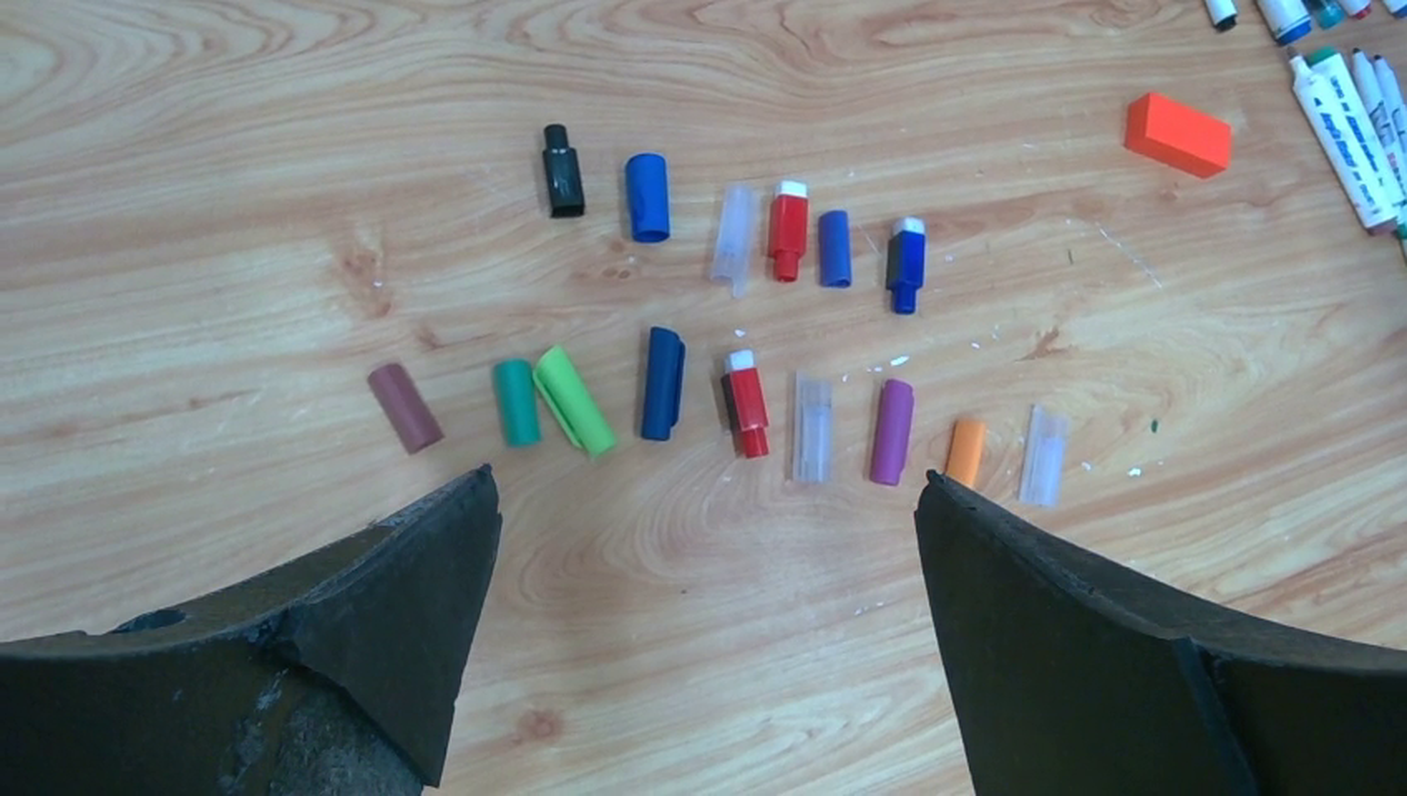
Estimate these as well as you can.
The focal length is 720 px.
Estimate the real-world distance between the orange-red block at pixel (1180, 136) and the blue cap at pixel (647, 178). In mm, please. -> 264 mm
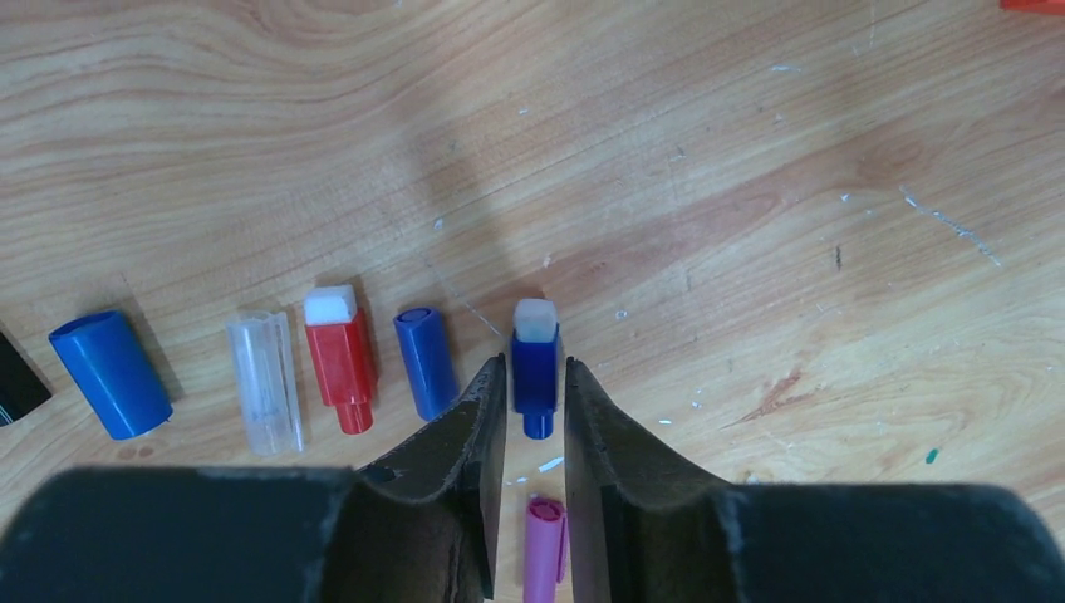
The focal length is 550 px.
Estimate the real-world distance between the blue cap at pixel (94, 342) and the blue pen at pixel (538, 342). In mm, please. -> 108 mm
